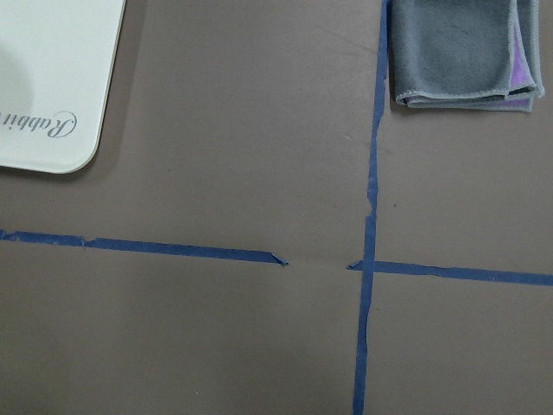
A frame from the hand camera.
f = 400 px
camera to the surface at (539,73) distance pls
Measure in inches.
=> Approximately 14.4 in
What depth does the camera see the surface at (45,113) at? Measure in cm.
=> Approximately 39.2 cm
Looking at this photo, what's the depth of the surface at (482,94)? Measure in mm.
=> Approximately 359 mm
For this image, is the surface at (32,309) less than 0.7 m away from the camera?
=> Yep
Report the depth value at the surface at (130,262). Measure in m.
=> Approximately 0.377 m
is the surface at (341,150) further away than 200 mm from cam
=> Yep
